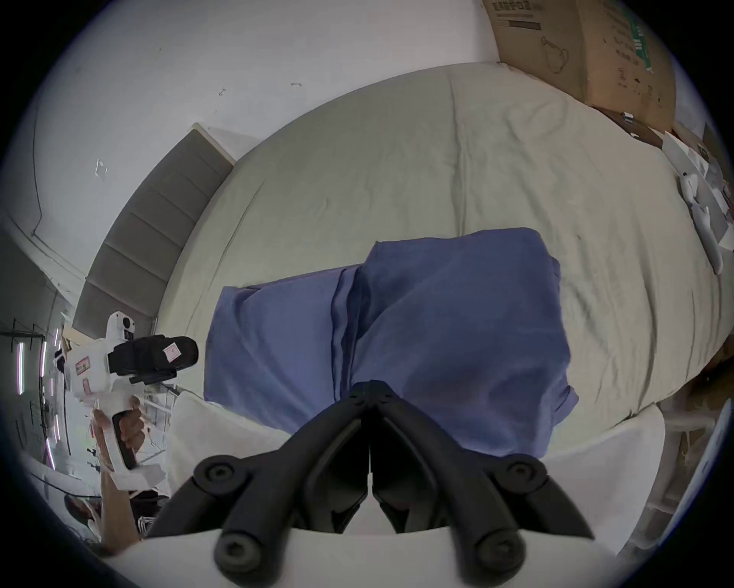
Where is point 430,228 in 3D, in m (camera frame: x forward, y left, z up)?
(0.221, -0.069, 0.071)

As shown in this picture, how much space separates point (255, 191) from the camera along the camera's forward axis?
1.656 feet

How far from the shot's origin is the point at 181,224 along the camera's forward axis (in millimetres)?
700

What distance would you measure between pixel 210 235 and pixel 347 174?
0.489 metres

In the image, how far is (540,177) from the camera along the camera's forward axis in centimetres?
18.8

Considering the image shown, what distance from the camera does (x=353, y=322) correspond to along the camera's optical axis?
19.7cm

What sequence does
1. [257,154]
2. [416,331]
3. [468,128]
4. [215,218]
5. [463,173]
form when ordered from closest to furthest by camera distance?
[416,331] → [463,173] → [468,128] → [215,218] → [257,154]

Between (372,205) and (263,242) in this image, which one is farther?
(263,242)

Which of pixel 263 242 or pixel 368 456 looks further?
pixel 263 242

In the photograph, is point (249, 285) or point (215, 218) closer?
point (249, 285)

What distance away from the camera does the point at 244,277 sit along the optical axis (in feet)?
1.099

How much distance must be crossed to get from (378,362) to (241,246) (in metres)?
0.376

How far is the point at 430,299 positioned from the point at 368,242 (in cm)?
11.0

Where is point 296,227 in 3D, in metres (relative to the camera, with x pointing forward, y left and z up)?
(0.326, 0.112, 0.107)

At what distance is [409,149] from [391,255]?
0.218 meters

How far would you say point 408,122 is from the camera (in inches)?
13.78

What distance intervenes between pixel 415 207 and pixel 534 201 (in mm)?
142

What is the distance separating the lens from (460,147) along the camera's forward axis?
259 millimetres

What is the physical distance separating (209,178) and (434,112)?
3.618 ft

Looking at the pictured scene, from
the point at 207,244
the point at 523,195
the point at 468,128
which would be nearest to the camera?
the point at 523,195

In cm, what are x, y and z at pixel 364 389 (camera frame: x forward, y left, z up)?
(9.3, 0.1, -4.3)

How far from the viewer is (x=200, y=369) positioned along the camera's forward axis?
0.300 metres

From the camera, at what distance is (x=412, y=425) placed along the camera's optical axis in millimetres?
65
